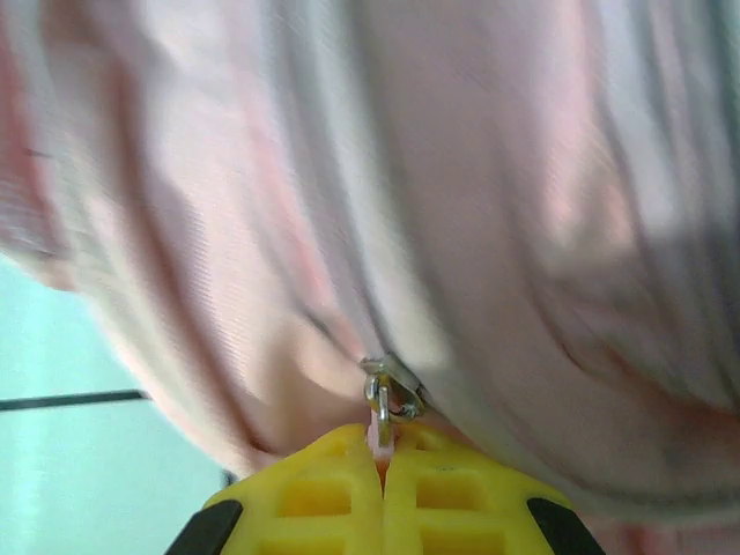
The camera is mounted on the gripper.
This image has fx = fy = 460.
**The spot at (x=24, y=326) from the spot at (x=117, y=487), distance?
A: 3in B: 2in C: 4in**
A

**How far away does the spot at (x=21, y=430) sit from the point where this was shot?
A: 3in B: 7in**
B

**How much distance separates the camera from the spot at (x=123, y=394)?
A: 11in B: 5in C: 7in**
C

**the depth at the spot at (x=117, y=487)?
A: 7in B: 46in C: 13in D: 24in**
A

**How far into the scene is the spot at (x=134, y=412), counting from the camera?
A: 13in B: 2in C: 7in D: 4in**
C

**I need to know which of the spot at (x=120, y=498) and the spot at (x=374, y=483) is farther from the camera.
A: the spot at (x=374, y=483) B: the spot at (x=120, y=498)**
B

